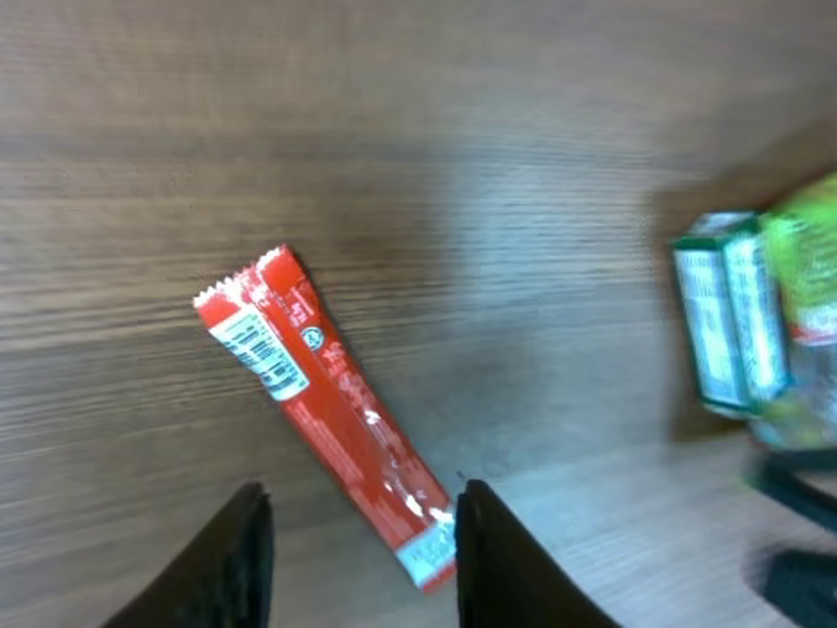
Tip to tip, the small green-edged cardboard box located at [730, 290] measures about ten centimetres.
The vector from the red stick packet located at [265, 317] to the small green-edged cardboard box located at [730, 290] has a length of twenty-one centimetres.
